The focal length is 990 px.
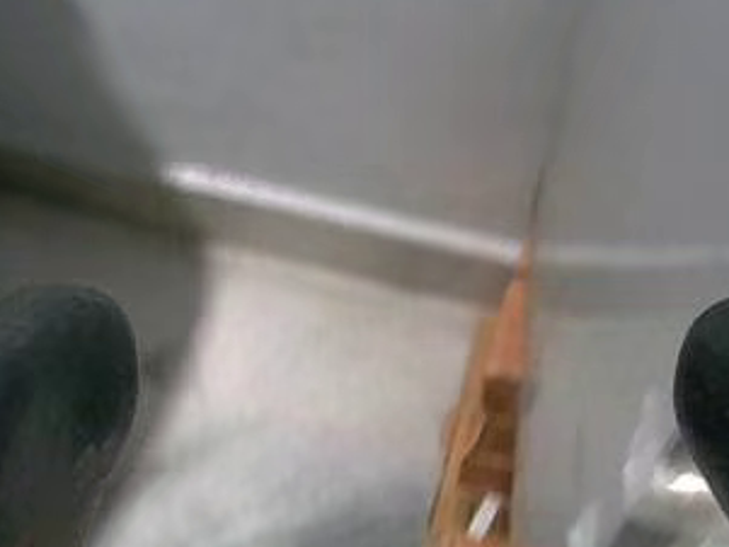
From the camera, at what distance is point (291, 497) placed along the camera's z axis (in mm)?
823

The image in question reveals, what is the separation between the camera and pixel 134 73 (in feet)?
2.714

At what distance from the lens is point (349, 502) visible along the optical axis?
0.823 metres

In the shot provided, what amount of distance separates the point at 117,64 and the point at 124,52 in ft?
0.058

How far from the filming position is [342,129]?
0.822 metres

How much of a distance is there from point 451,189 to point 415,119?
0.255 feet

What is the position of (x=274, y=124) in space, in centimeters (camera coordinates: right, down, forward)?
(-7.6, -12.5, 83.5)

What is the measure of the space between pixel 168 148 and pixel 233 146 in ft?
0.214

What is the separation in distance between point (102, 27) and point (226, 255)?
24.9cm

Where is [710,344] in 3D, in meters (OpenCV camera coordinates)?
(0.034, 0.007, 0.097)

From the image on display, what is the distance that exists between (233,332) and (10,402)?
0.838 meters

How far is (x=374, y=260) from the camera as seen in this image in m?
0.916

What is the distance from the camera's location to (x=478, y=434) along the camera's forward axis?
2.481 ft

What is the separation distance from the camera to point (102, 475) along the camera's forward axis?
0.099 m

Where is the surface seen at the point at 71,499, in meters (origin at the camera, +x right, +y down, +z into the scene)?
(-0.026, 0.020, 0.086)

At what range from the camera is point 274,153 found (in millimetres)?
862

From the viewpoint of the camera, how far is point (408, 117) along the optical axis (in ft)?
2.618

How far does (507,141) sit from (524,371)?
204 mm
